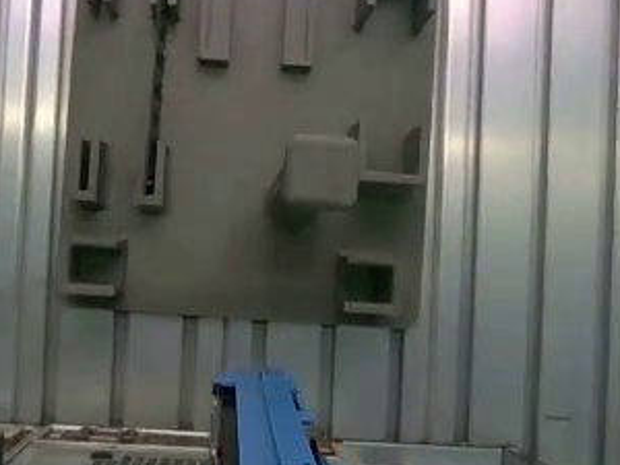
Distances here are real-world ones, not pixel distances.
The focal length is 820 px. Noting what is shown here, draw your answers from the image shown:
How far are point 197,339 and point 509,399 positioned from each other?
183mm

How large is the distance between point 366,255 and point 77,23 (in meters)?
0.210

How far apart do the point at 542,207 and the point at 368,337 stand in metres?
0.127

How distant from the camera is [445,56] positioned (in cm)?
49.1

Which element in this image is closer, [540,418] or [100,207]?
[100,207]

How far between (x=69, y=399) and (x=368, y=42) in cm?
26.7

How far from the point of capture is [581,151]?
497 mm

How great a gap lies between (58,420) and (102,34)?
22.2cm

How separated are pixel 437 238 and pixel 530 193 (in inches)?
2.38

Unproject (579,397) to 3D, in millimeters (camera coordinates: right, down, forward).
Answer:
(154, 96, 486)

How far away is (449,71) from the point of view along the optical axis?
0.490 m

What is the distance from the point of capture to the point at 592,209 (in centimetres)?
49.5

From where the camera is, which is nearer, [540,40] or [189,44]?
[189,44]

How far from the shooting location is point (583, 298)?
491mm

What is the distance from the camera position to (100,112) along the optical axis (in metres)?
0.458

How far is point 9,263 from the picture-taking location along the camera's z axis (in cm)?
45.9

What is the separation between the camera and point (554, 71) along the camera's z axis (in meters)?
0.498

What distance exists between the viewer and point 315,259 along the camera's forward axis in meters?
0.470

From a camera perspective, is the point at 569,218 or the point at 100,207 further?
the point at 569,218

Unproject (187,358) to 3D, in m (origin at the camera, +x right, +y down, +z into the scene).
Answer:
(-0.071, 0.073, 0.466)

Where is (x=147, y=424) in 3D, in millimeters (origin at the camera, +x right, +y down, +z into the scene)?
(-93, 110, 459)
